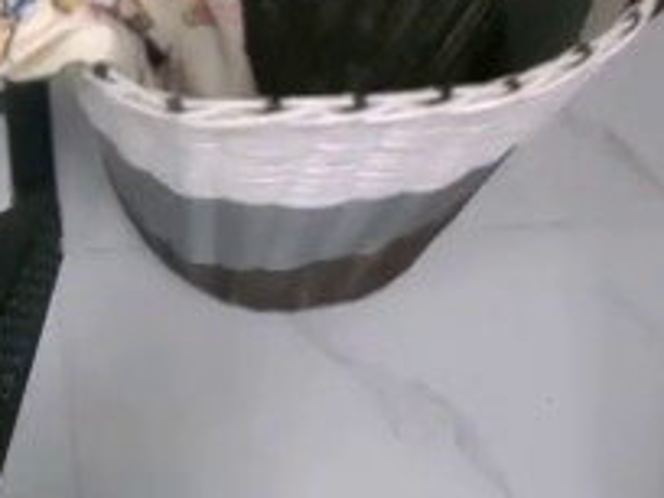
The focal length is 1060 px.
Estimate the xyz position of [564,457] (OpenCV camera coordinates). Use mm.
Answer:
(213, 189, 952)

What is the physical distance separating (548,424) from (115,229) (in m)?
0.424

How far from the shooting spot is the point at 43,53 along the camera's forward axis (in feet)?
1.589

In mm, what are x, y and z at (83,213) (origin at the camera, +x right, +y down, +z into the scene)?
(-209, -31, 894)

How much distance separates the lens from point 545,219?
1018 millimetres

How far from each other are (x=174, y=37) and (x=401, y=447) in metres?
0.467

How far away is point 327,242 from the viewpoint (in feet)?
2.312

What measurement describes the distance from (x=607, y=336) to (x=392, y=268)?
272 mm

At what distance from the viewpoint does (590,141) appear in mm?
1064

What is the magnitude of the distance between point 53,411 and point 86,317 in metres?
0.079

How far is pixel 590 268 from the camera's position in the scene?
3.340 ft

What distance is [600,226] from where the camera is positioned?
1037mm

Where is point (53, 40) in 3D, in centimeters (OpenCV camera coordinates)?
(-12.5, -9.5, 48.0)

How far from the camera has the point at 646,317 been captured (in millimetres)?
1021

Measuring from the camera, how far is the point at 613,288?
1018 millimetres

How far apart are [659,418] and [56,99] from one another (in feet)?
2.052

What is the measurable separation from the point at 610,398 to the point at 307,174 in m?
0.529

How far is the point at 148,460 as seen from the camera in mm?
845
